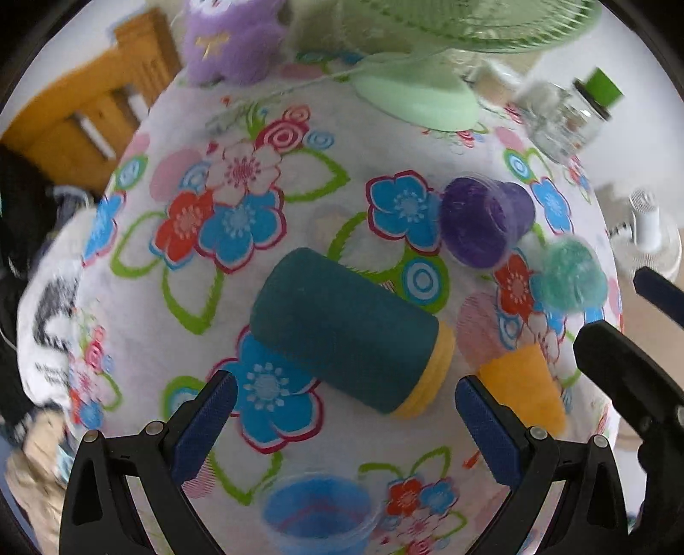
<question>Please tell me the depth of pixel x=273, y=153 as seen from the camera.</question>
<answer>Roughly 21.1cm</answer>
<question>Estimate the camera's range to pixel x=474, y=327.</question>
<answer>Roughly 19.7cm</answer>
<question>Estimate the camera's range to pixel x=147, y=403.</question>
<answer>Roughly 15.4cm</answer>
